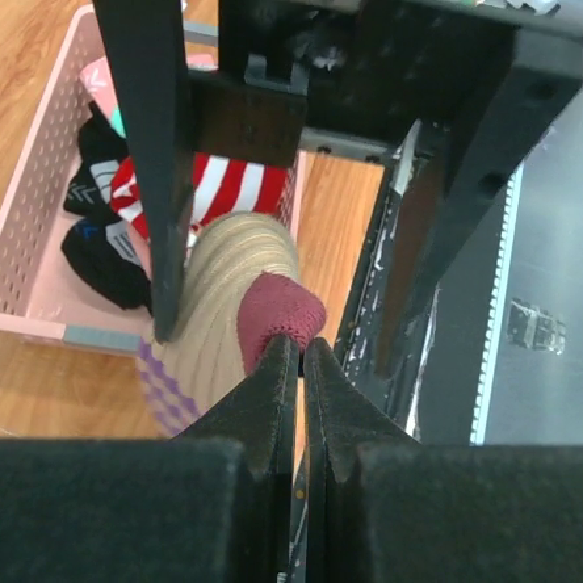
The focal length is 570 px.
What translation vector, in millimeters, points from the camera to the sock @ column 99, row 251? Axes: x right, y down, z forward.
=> (-164, -17, 445)
